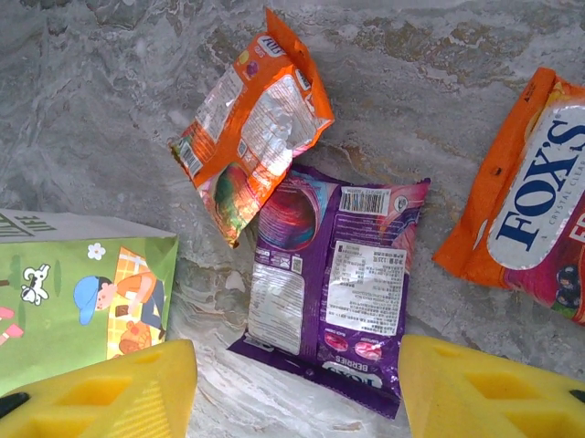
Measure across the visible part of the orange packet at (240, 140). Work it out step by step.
Actual size ≈ 14.8 cm
Opposite edges: (199, 194), (309, 52)
Size in the image = √((309 - 199)² + (194 - 52)²) = 180 px
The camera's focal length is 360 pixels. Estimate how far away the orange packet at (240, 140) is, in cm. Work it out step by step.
Distance = focal length × actual size / size in the image = 360 × 14.8 / 180 = 29.6 cm
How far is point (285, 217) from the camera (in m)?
0.27
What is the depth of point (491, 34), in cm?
24.3
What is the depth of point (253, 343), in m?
0.30
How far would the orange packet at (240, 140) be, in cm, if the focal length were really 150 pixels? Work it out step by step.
Distance = focal length × actual size / size in the image = 150 × 14.8 / 180 = 12.3 cm
